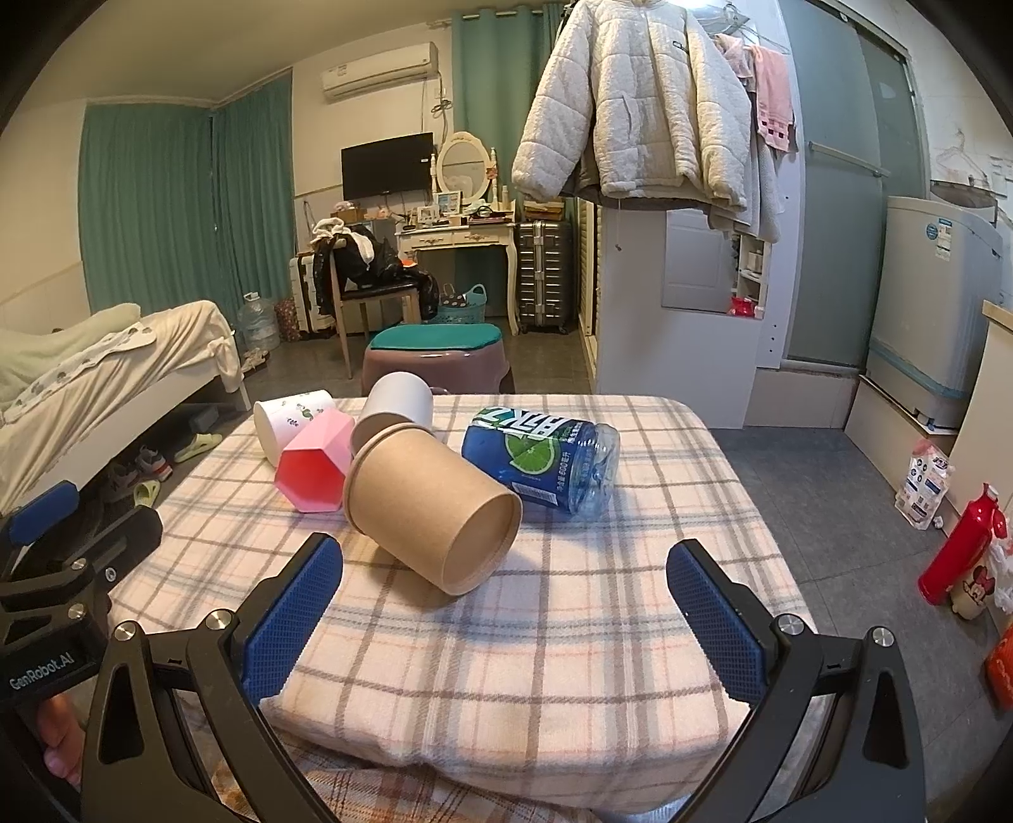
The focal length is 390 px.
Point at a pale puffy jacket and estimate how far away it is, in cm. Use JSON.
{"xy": [663, 130], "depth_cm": 75.0}
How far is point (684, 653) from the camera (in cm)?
17.9
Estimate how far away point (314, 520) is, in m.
0.294
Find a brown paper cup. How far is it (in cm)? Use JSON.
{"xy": [437, 513], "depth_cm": 20.7}
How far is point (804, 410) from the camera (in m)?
1.291
